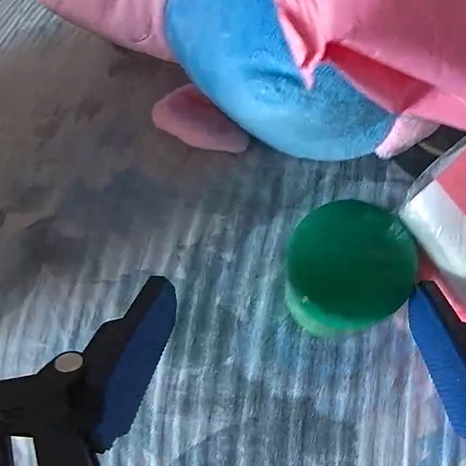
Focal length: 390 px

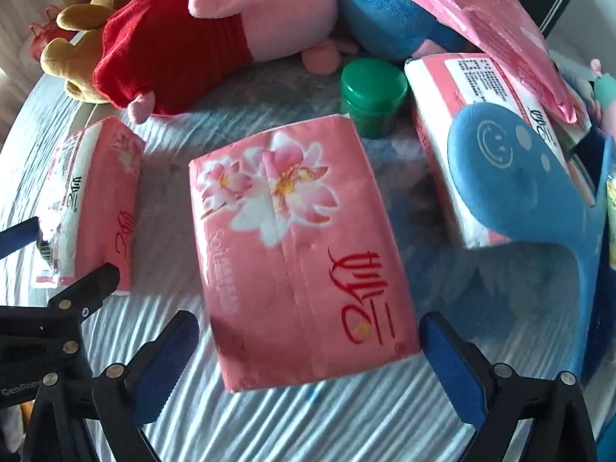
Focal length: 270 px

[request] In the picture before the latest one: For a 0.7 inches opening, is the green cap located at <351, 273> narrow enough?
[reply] No.
